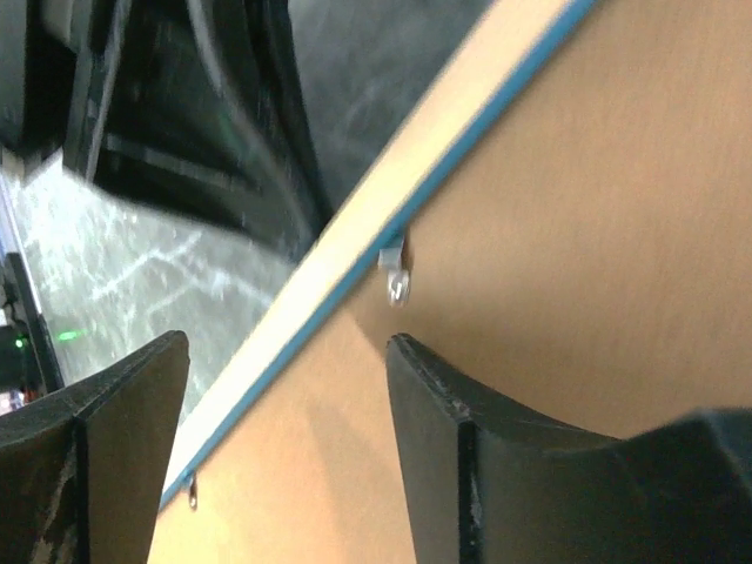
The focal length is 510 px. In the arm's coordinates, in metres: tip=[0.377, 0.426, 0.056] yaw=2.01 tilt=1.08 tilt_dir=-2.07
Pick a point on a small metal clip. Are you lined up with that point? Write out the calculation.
Small metal clip: at (391, 253)
Spot straight below the gripper: (359, 331)
Gap right in the image ≈ 0.016 m
Gap up in the image ≈ 0.027 m
Image right, in the arm's axes = (cos(yaw), sin(yaw)) = (cos(2.01), sin(2.01)) = (-0.425, 0.905)
Image up, in the arm's axes = (-sin(yaw), cos(yaw)) = (-0.905, -0.425)
Move = gap right * image right + gap up * image up = 0.016 * (-0.425, 0.905) + 0.027 * (-0.905, -0.425) = (-0.031, 0.003) m
Goal = tip + move = (0.377, 0.426) + (-0.031, 0.003) = (0.346, 0.429) m
Distance to move = sqrt((-0.031)^2 + 0.003^2) = 0.031 m
Lined up (within 0.02 m)? 0.031 >= 0.02, so no
